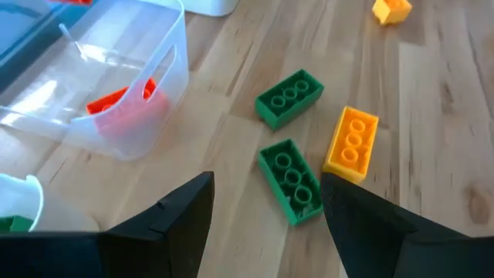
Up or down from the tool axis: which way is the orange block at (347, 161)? down
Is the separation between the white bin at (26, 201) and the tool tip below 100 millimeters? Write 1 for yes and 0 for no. 0
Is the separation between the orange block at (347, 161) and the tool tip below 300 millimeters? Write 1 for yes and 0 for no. 1
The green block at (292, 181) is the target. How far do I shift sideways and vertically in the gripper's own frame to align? right: 25 millimeters; down: 45 millimeters
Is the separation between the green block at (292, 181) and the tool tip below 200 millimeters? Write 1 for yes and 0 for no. 1
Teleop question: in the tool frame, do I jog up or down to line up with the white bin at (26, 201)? down
